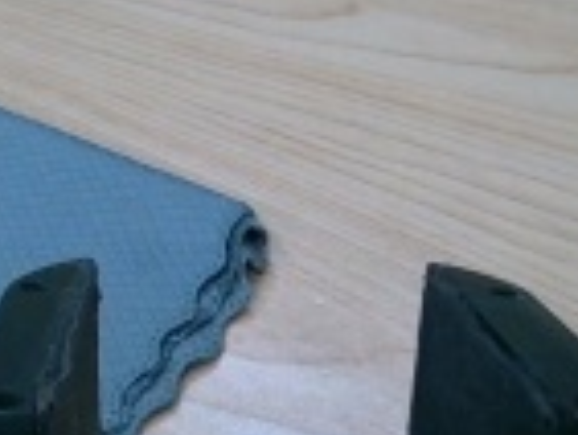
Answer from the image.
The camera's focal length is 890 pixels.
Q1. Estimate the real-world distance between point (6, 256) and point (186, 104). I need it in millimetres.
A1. 64 mm

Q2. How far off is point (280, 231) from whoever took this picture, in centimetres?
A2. 20.0 cm

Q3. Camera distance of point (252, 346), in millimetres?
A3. 177 mm

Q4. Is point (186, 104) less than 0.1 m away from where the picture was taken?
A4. nope

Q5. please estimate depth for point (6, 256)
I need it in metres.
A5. 0.198 m

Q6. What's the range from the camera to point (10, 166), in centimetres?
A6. 21.6 cm

